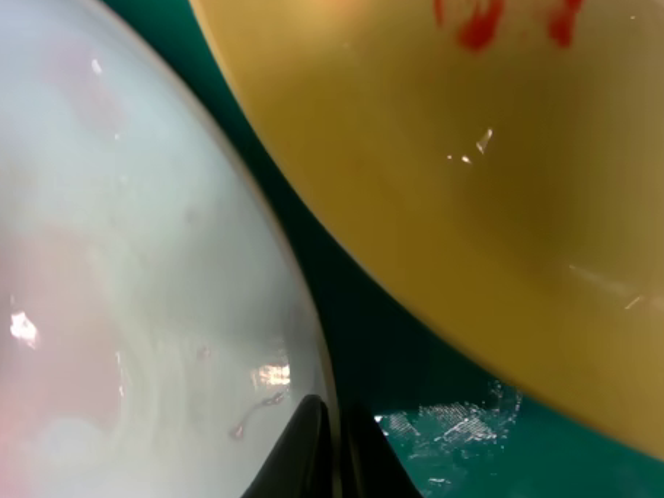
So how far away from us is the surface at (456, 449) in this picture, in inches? about 4.0 in
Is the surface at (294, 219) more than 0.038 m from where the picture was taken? yes
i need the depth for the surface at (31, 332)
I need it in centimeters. about 12.0 cm
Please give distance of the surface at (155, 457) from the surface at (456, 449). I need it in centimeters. about 7.5 cm
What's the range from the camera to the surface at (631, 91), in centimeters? about 7.0 cm
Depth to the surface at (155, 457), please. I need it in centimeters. about 11.9 cm
